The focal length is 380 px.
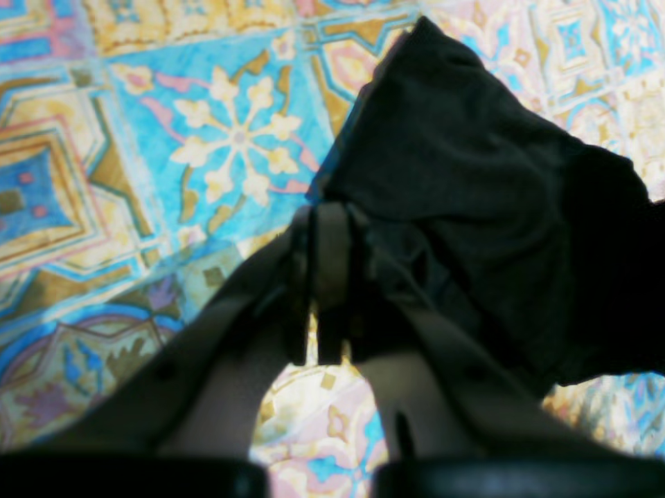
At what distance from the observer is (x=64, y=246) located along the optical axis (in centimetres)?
14.1

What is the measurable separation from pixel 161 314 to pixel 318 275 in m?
0.090

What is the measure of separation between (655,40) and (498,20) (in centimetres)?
20.4

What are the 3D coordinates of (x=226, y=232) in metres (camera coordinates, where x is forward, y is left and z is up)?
(0.167, 0.047, 0.007)

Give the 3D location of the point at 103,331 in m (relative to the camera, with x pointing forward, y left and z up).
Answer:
(0.145, 0.089, -0.032)

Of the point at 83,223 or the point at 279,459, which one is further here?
the point at 279,459

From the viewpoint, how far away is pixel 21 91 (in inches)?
5.42

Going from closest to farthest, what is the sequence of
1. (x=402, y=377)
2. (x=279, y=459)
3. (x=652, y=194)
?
(x=402, y=377)
(x=279, y=459)
(x=652, y=194)

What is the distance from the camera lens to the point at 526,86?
0.259m

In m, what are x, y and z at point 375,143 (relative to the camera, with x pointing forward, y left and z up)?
(0.188, -0.021, 0.053)

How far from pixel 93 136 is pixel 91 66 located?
28 millimetres

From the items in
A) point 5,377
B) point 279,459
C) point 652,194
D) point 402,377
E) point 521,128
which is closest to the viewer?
point 402,377

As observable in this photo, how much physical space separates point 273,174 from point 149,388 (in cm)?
13.1

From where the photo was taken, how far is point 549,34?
272mm

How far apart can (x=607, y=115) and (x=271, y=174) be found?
285mm

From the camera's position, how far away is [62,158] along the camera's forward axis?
0.465 ft

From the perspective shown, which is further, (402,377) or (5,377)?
(5,377)

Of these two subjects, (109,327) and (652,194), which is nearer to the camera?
(109,327)

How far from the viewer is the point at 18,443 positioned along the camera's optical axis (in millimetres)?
132

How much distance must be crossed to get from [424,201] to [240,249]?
0.321 feet

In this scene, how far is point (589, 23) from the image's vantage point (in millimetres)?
293

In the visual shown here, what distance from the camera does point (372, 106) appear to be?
190 mm

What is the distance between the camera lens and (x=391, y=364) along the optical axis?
85 mm
